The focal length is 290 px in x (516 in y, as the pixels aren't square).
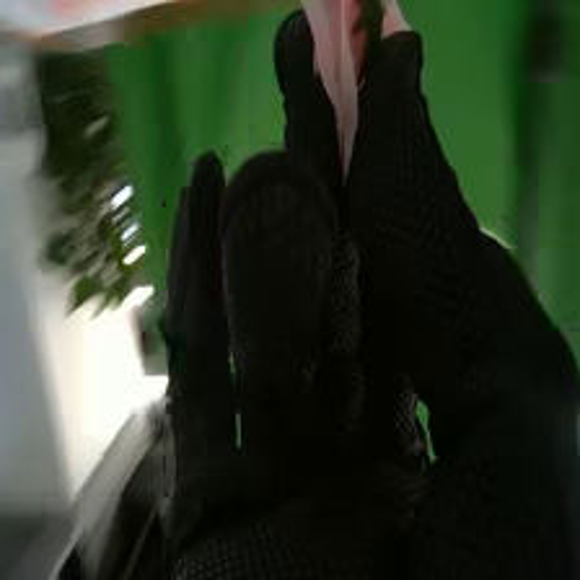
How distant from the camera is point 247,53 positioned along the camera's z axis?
1.09m

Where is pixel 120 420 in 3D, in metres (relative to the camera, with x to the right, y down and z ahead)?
(-1.862, 0.809, 3.138)

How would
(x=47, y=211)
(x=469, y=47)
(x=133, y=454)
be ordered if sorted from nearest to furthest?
(x=469, y=47)
(x=47, y=211)
(x=133, y=454)

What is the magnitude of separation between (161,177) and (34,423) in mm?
2172

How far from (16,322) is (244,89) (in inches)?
92.30

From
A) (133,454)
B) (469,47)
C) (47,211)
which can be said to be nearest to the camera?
(469,47)

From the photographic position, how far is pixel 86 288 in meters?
2.55

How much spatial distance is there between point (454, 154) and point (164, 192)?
117.5cm

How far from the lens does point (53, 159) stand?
7.441 ft

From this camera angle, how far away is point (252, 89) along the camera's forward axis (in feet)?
3.62

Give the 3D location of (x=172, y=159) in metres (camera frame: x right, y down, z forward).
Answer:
(-0.512, -0.307, 1.238)

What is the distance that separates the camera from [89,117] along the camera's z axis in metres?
2.42

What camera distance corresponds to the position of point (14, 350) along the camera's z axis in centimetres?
229.9

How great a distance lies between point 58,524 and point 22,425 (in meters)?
0.64

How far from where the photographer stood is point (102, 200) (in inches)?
100.39

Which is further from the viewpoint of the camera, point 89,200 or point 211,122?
point 89,200

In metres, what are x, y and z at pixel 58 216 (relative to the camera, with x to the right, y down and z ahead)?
(-1.894, -0.325, 2.340)

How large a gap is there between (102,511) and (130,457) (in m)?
0.42

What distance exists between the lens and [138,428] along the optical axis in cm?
334.3

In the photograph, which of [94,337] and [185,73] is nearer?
[185,73]

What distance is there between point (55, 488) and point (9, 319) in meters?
0.90

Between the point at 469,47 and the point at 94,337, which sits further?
the point at 94,337

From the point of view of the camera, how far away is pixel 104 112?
2.49 metres
